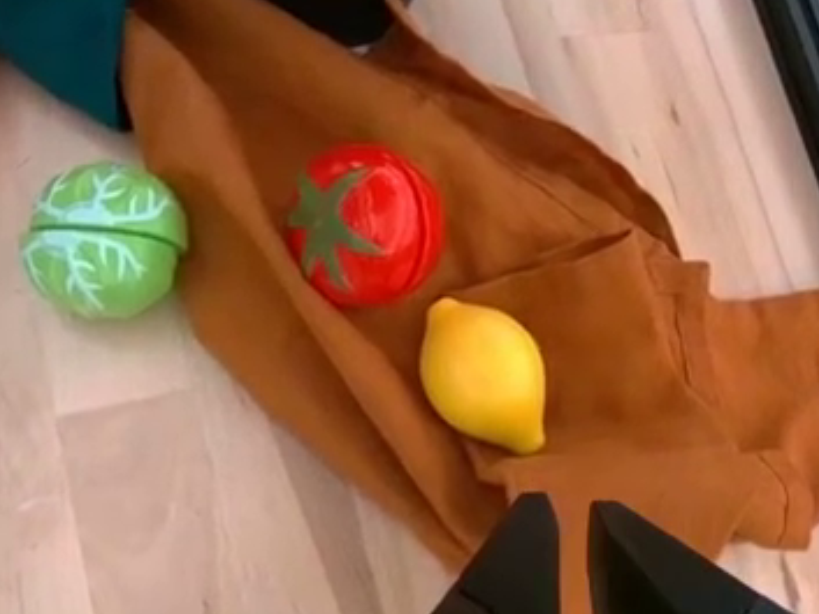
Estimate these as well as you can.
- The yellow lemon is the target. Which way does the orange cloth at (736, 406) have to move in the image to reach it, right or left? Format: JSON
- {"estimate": "left"}
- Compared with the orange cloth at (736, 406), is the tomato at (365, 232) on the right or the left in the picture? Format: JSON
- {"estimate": "left"}
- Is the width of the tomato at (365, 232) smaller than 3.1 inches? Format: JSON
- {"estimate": true}
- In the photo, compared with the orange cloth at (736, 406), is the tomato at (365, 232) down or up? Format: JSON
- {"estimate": "up"}
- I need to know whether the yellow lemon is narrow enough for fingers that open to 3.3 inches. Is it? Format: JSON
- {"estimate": true}
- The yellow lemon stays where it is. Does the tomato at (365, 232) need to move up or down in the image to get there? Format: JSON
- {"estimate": "down"}
